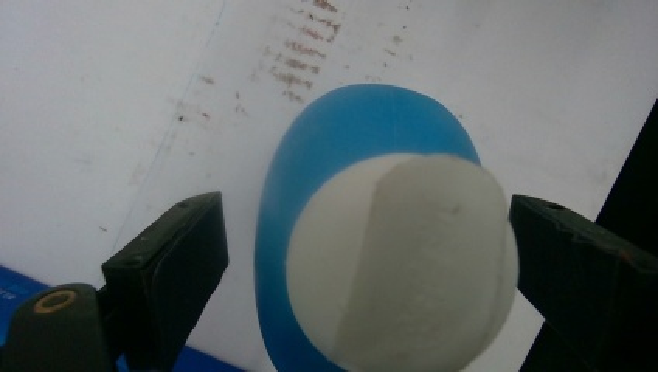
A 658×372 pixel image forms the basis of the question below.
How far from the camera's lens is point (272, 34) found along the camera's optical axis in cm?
23.0

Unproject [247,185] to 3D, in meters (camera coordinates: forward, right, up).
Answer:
(0.233, -0.057, 0.001)

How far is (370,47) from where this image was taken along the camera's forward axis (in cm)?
23.2

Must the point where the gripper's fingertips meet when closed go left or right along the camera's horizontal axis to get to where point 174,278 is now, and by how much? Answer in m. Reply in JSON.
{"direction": "left", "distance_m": 0.042}

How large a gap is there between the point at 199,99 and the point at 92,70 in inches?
3.00

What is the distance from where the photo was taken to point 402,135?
6.3 cm

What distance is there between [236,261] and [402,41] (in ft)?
0.628

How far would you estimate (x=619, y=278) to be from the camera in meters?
0.061

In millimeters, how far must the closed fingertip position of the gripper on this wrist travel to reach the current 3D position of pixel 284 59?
156

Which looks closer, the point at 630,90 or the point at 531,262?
the point at 531,262

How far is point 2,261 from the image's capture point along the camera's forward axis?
0.766ft

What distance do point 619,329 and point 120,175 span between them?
0.263 meters

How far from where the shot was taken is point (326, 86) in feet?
0.762

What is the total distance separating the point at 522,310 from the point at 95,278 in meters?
0.303

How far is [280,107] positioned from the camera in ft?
0.762

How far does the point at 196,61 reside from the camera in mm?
230

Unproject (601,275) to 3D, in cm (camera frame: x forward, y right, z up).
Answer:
(6.5, 5.3, -1.7)

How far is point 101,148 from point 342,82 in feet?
0.565

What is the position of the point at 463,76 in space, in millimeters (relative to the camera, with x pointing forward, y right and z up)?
(234, 93, 77)

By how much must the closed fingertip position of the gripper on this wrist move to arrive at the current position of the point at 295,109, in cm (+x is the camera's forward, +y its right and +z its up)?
(11.8, -3.3, 6.1)

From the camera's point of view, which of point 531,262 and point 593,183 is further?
point 593,183

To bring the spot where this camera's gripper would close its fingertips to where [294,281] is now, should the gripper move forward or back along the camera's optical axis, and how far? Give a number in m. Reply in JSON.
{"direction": "back", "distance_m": 0.066}

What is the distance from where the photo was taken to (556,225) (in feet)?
0.251

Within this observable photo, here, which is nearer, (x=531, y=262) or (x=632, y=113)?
(x=531, y=262)

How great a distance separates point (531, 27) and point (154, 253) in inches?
10.72
